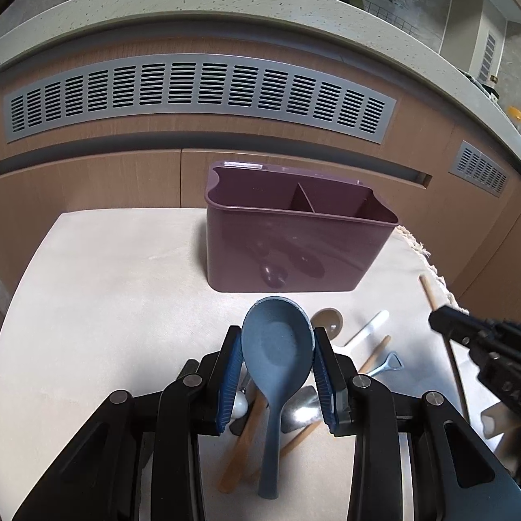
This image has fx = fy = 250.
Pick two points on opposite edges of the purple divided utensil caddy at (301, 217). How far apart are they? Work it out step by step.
True size ~ 12.9 cm
Edges: (300, 292), (302, 173)
Size in the image = sqrt((302 - 300)**2 + (292 - 173)**2) = 119 px
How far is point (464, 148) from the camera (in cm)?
34.9
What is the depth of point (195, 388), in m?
0.070
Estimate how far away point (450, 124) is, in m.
0.310
